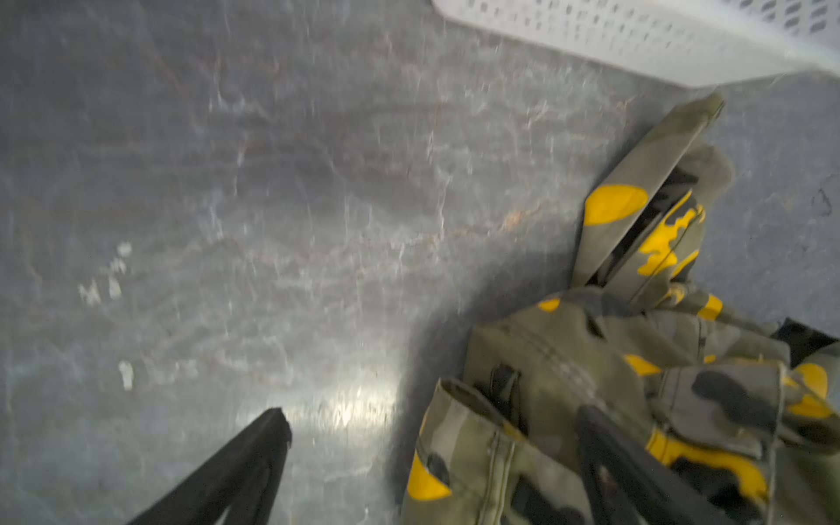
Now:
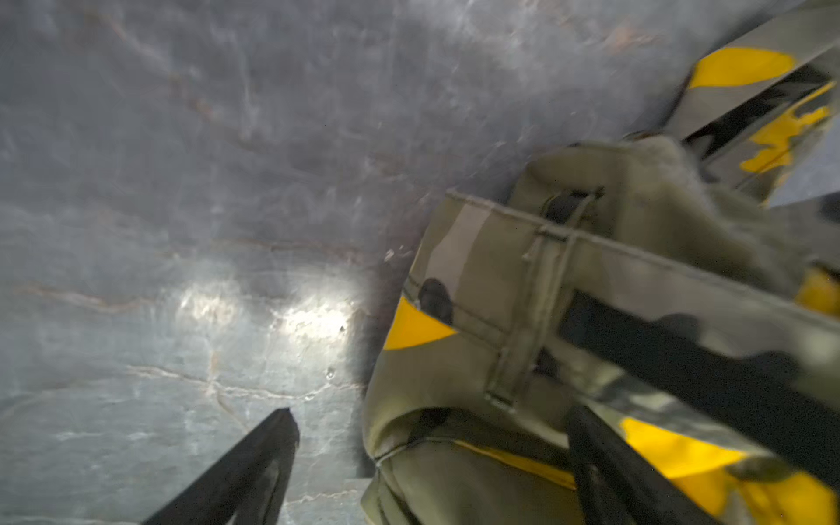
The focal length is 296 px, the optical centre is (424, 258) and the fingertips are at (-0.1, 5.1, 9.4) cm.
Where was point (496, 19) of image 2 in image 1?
[420, 255]
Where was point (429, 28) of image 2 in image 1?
[379, 280]
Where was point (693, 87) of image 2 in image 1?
[586, 223]
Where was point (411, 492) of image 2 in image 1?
out of view
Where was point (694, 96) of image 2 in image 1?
[588, 227]
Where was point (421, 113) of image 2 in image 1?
[387, 326]
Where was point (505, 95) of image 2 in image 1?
[440, 291]
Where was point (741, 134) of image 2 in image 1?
[631, 248]
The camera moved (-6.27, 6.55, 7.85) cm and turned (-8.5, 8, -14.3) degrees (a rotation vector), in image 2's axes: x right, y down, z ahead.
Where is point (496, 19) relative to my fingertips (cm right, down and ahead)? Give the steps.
In image 1: (420, 255)
Lens distortion: small, but non-square pixels can throw off triangulation
Estimated depth: about 13.9 cm
Right of the camera: about 3.4 cm
Down from the camera: about -10.5 cm
Offset = (right, down, depth) - fingertips = (3.4, -10.5, 13.9) - (-0.1, 5.1, 9.4) = (3.5, -15.6, 4.5) cm
Between the fingers? no
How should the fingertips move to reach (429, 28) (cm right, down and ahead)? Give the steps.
In image 1: (379, 280)
Lens distortion: small, but non-square pixels can throw off triangulation
Estimated depth: about 12.8 cm
Right of the camera: about 0.2 cm
Down from the camera: about -9.3 cm
Offset = (right, down, depth) - fingertips = (0.2, -9.3, 12.8) - (-0.1, 5.1, 9.4) = (0.3, -14.4, 3.4) cm
Between the fingers? no
